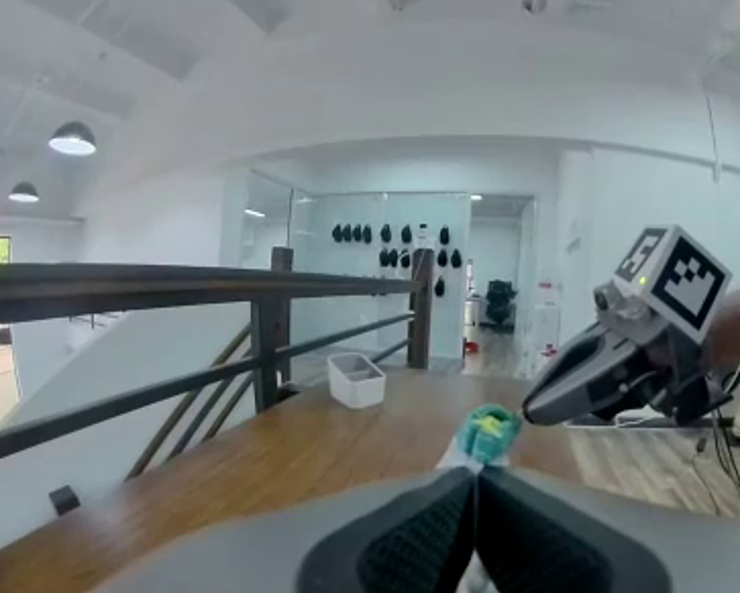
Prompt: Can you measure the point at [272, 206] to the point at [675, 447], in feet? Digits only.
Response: 17.8

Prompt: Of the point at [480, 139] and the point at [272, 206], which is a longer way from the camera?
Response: point at [272, 206]

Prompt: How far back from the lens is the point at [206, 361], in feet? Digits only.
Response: 7.8

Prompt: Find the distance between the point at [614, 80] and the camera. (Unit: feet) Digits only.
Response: 5.3

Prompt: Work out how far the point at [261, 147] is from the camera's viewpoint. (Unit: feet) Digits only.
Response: 9.8

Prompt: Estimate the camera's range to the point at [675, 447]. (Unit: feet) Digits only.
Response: 4.0

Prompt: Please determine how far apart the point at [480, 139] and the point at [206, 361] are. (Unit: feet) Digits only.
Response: 8.9

